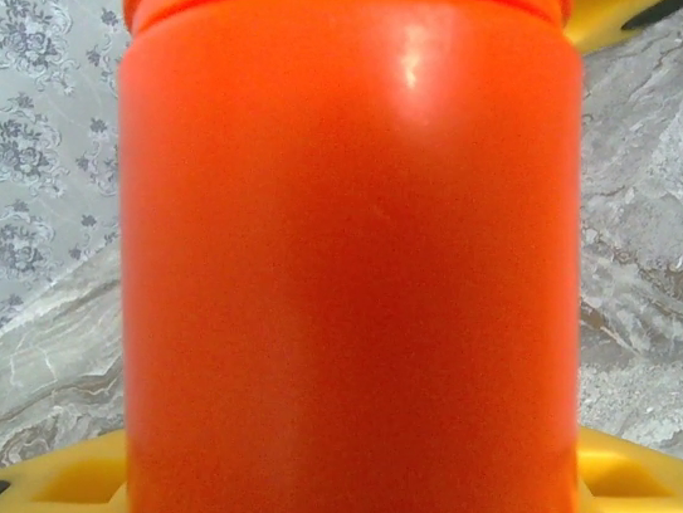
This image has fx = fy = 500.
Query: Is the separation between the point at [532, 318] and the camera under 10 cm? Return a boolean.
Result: true
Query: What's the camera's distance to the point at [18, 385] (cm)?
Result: 36.2
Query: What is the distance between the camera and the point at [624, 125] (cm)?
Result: 36.0
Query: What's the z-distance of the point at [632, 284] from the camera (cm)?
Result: 27.9
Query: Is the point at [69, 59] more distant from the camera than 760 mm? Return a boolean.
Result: false
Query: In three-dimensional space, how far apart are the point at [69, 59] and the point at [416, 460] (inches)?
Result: 17.2
